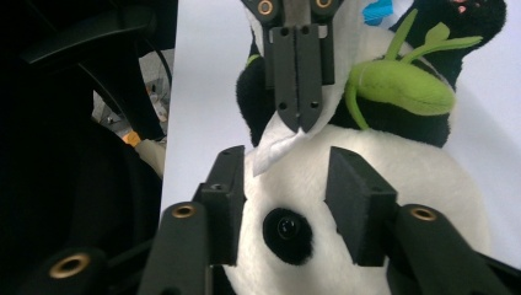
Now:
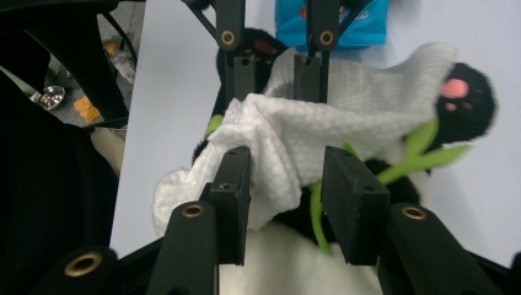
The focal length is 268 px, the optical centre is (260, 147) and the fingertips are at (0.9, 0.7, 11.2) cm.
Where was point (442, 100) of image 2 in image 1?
[453, 5]
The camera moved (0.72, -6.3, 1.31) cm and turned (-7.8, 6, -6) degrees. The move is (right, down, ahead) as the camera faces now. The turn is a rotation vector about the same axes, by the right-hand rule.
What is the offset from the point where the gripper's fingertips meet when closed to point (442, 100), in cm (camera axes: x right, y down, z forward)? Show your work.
Same point in image 1: (453, 5)
Lens distortion: small
Corrected for the turn = (453, 5) rotated by (7.8, -6, 6) degrees = (441, -12)
Parallax in y = -12 − 100 = -112 px
Pixels from centre = -12 − 147 = -159 px
Depth = (focal length × move down − pixels from centre × move ahead) ÷ parallax = (268 × (-6.3) − (-159) × 1.31) ÷ (-112) = (-1688.4 − (-208.29)) ÷ (-112) = -1480.11 ÷ (-112) = 13.2 cm
Right of the camera = (x − centre x) × depth ÷ focal length = (442 − 260) × 13.2 ÷ 268 = 9.0 cm
Down from the camera = (y − centre y) × depth ÷ focal length = (100 − 147) × 13.2 ÷ 268 = -2.3 cm
Offset = (right, down, depth) − fingertips = (9.0, -2.3, 13.2) − (0.9, 0.7, 11.2) = (8.1, -3.0, 2.0) cm
Between the fingers? no
